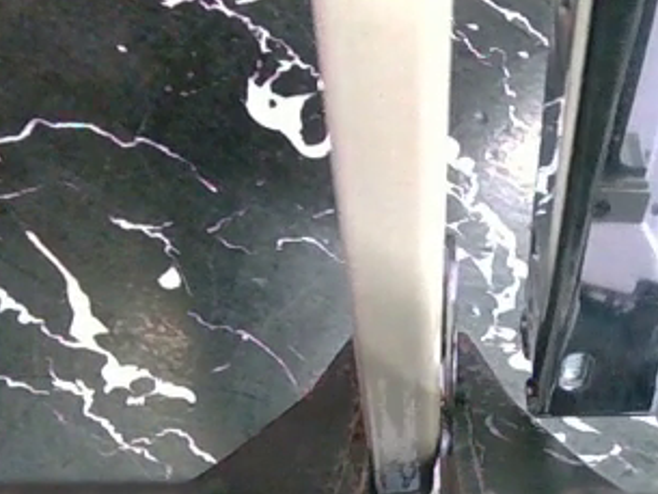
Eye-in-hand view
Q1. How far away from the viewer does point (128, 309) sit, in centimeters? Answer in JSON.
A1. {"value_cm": 24.3}

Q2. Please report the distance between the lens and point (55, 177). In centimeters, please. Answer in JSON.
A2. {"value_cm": 23.5}

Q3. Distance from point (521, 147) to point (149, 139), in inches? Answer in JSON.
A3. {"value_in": 4.2}

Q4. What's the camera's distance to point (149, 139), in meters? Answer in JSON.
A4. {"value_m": 0.236}

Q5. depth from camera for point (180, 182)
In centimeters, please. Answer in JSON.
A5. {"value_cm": 23.8}

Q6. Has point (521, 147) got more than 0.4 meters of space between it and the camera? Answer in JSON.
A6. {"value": false}

